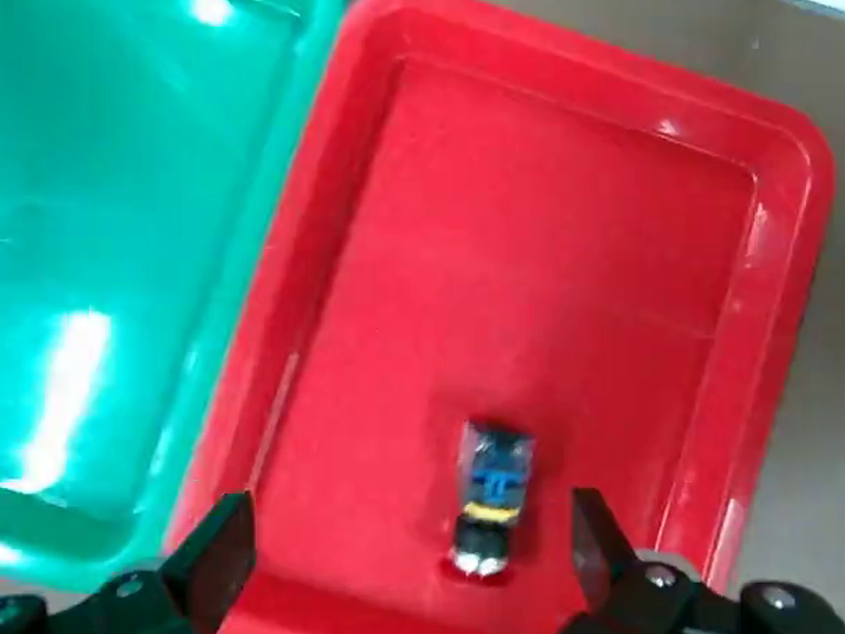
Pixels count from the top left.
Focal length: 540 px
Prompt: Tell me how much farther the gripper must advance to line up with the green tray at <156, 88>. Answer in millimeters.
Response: 150 mm

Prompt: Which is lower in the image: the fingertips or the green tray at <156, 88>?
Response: the fingertips

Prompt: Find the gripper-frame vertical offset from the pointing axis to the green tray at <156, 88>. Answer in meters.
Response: 0.156 m up

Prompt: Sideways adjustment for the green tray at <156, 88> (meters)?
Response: 0.148 m to the left

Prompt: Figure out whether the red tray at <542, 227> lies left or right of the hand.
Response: right

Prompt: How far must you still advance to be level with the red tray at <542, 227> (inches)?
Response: 5.9 in

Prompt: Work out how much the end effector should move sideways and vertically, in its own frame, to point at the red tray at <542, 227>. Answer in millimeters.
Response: 60 mm to the right / 81 mm up

